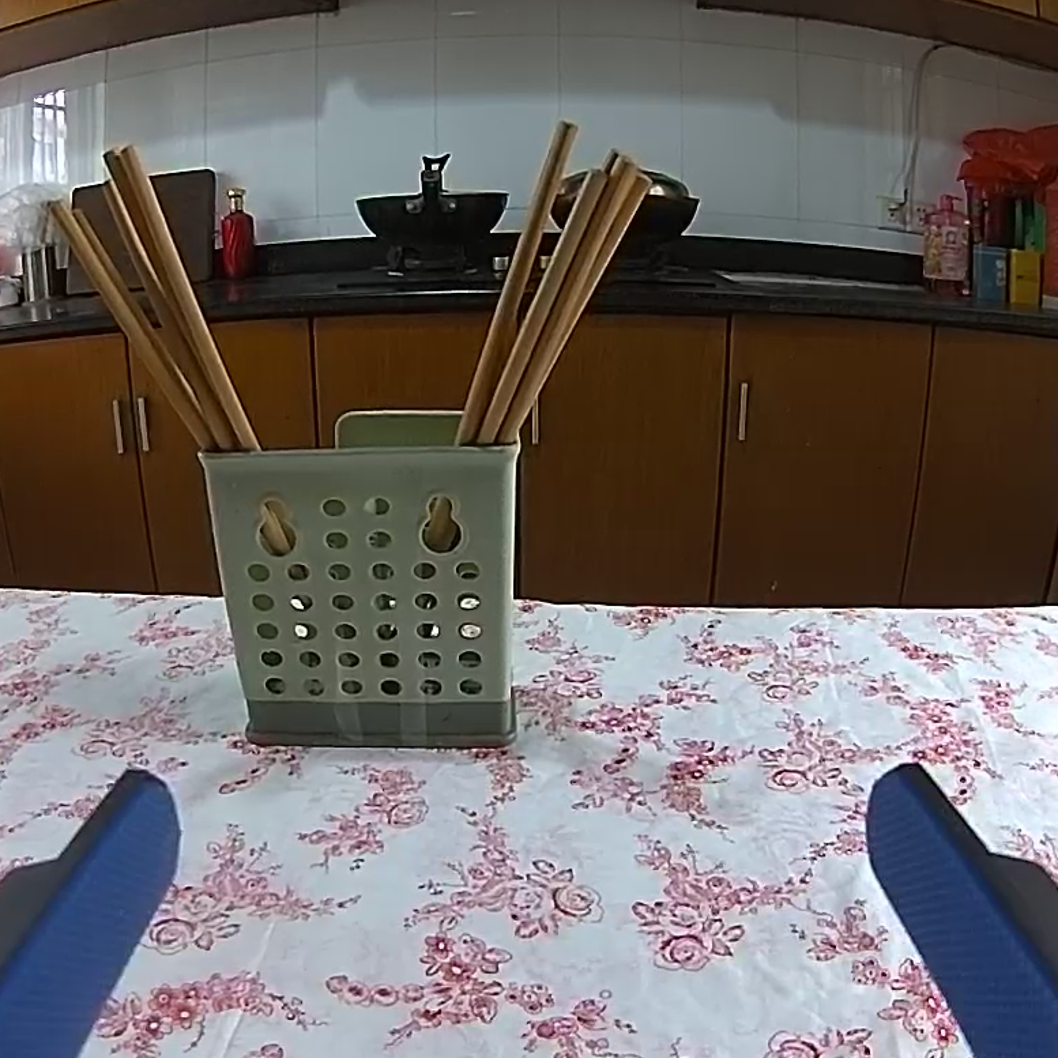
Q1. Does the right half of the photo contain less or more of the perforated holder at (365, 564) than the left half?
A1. less

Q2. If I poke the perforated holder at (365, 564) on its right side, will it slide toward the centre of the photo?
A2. no

